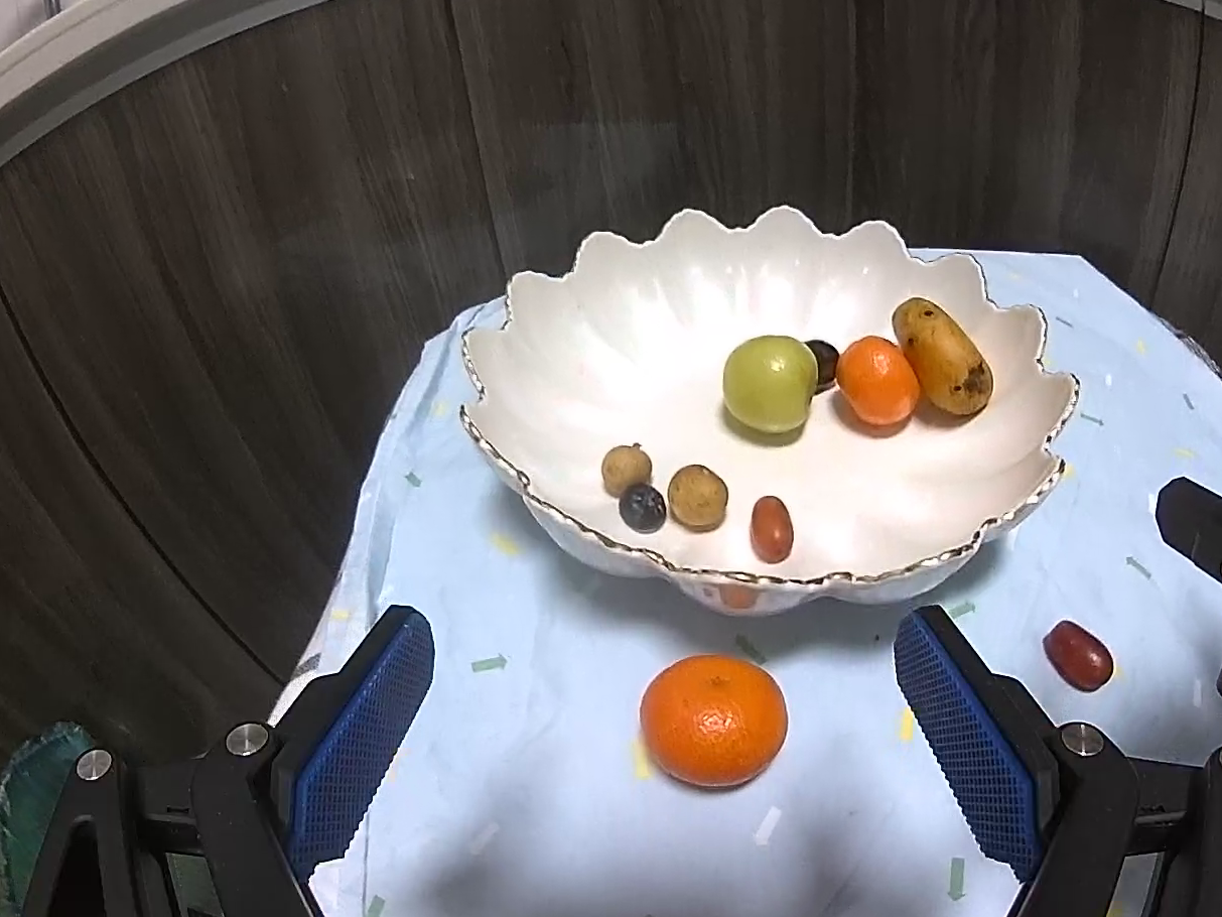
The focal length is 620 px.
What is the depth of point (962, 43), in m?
0.467
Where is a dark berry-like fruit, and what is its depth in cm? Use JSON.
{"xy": [823, 362], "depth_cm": 32.0}
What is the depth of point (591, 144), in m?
0.484
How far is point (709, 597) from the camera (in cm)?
18.6
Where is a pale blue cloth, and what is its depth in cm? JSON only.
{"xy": [571, 866], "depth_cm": 16.7}
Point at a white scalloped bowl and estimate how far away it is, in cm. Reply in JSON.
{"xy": [571, 352], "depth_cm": 33.7}
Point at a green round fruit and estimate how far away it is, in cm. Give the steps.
Location: (770, 384)
Edges: (764, 435), (773, 336)
Size in the image = √((773 - 764)² + (435 - 336)²) = 99 px
True size ≈ 4.8 cm
Distance = focal length × true size / size in the image = 620 × 4.8 / 99 = 30.1 cm
